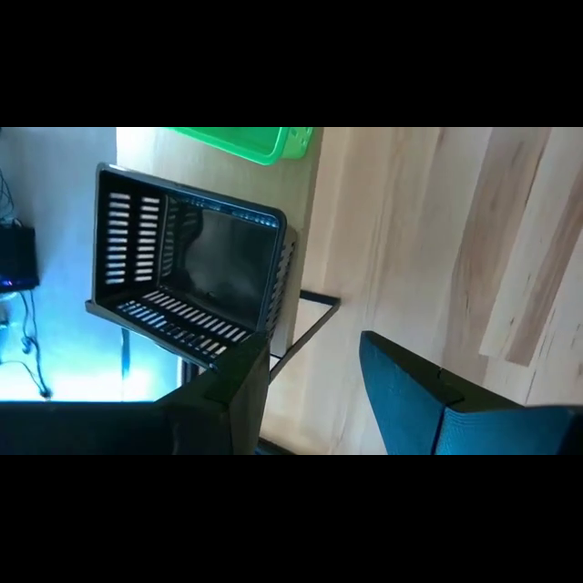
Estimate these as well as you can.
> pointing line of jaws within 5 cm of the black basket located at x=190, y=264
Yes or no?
No
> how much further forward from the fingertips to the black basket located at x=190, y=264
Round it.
16 cm
